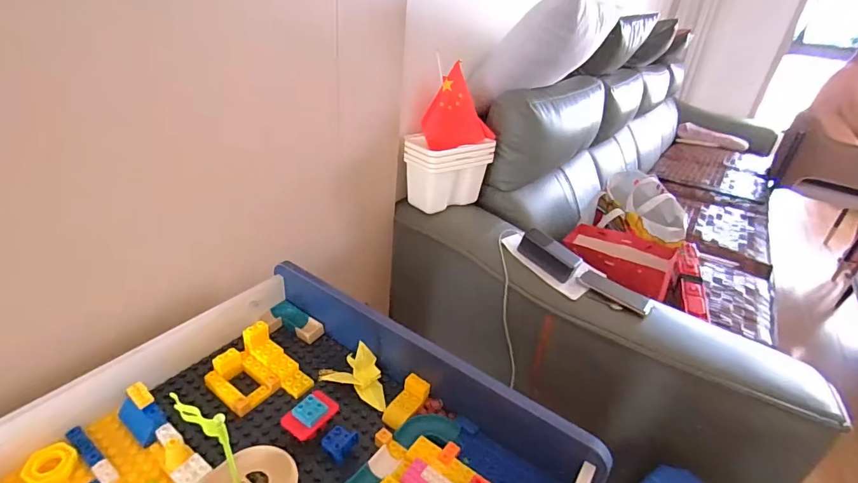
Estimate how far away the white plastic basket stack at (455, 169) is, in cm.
105.4
